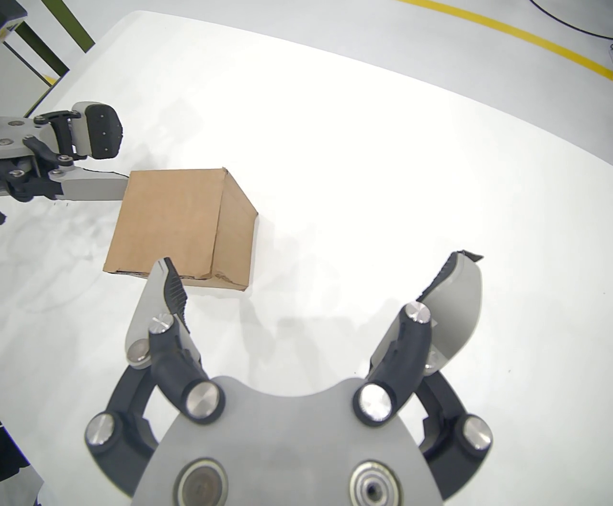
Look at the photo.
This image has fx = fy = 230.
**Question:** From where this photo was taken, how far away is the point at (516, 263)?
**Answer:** 193 millimetres

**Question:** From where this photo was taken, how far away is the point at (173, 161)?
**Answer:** 274 millimetres

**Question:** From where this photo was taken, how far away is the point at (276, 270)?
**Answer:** 223 millimetres

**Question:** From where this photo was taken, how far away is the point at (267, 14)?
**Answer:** 1302 millimetres

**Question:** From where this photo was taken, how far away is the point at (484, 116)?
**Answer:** 233 millimetres

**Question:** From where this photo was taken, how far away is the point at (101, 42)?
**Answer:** 367 millimetres

